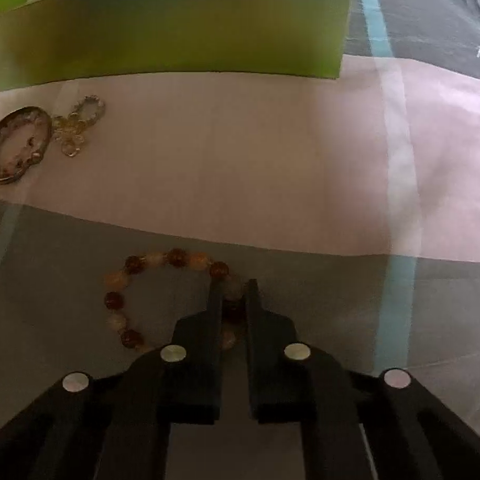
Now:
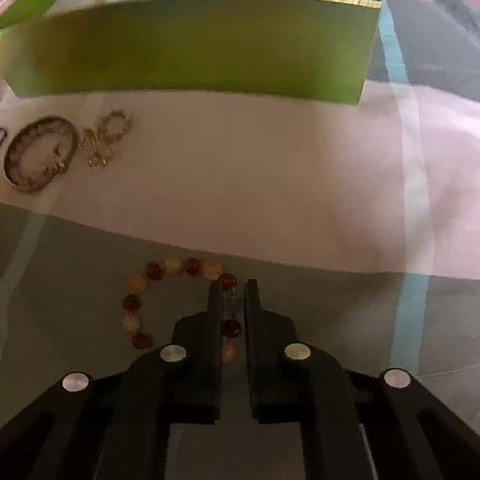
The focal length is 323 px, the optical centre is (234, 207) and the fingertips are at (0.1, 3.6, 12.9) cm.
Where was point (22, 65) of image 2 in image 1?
[2, 57]
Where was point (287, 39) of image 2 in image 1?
[259, 12]
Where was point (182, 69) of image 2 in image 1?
[156, 50]
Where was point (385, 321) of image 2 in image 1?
[369, 306]
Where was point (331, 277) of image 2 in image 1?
[311, 260]
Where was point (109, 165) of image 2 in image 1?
[82, 152]
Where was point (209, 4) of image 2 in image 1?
out of view
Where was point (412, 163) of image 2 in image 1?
[396, 138]
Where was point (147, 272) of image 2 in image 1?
[128, 266]
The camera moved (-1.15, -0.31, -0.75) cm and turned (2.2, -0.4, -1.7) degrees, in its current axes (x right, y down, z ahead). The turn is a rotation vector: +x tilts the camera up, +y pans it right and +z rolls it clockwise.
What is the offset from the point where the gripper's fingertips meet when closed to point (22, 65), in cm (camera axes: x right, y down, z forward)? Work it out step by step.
Same point in image 1: (2, 57)
Lens distortion: too large to triangulate
Depth ≈ 18.6 cm
Right of the camera ≈ -16.0 cm
Down from the camera ≈ -10.7 cm
From the fingertips = (right, down, depth) - fingertips = (-16.0, -10.7, 18.6) - (0.1, 3.6, 12.9) = (-16.1, -14.3, 5.7) cm
Is that point where the fingertips would close? no
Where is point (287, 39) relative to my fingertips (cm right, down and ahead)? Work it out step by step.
Same point in image 1: (259, 12)
Lens distortion: too large to triangulate
Depth ≈ 14.9 cm
Right of the camera ≈ 2.7 cm
Down from the camera ≈ -8.7 cm
From the fingertips = (right, down, depth) - fingertips = (2.7, -8.7, 14.9) - (0.1, 3.6, 12.9) = (2.6, -12.3, 2.0) cm
Is that point where the fingertips would close? no
